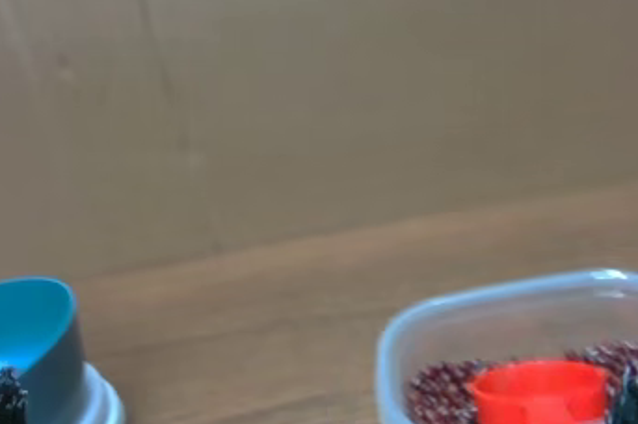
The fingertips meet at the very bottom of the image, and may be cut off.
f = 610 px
For alignment with the teal bowl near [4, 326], would you move the gripper left or right?
A: right B: left
B
Forward gap along the approach axis between gripper tips and the teal bowl?
A: 0.108 metres B: 0.175 metres C: 0.283 metres D: 0.459 metres
C
